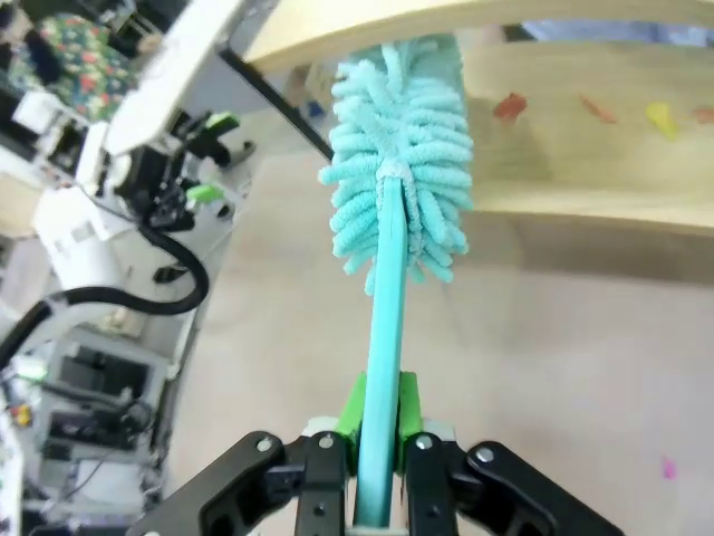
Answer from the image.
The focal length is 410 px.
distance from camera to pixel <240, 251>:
0.749 m
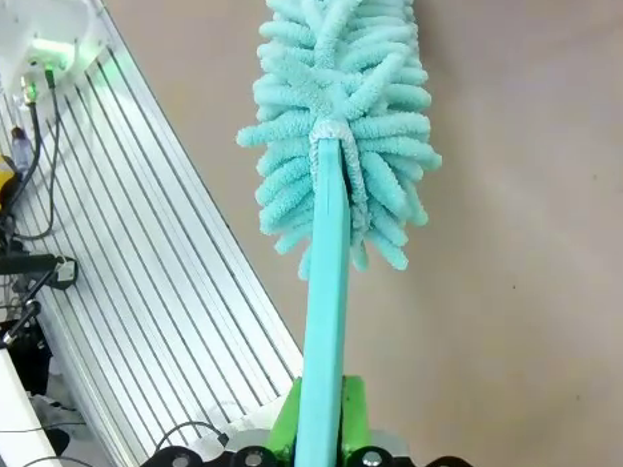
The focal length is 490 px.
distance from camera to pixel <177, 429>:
0.648 m
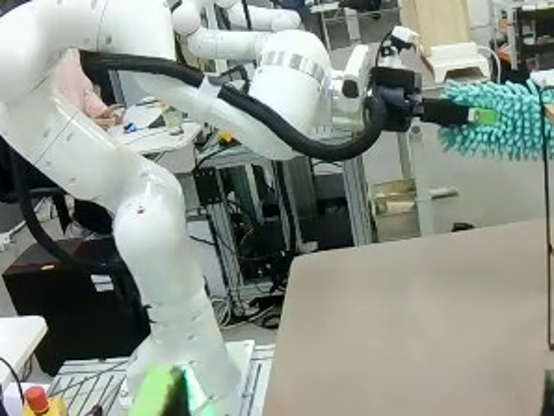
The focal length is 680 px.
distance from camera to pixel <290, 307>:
1.139 m
